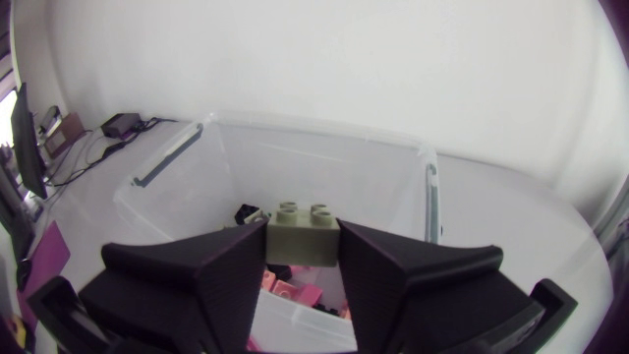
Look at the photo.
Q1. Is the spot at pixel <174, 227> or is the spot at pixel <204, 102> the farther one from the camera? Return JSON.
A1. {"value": "spot at pixel <204, 102>"}

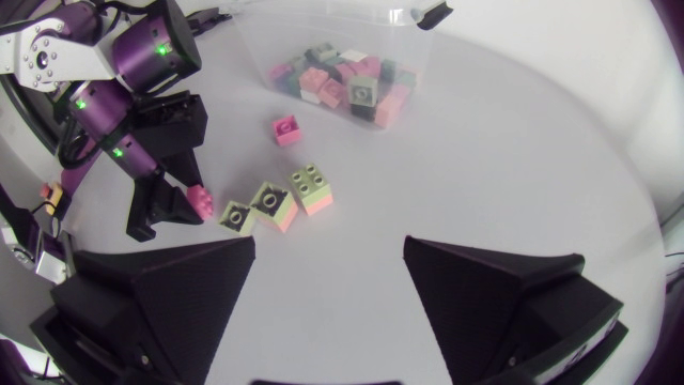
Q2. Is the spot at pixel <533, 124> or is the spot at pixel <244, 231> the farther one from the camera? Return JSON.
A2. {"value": "spot at pixel <533, 124>"}

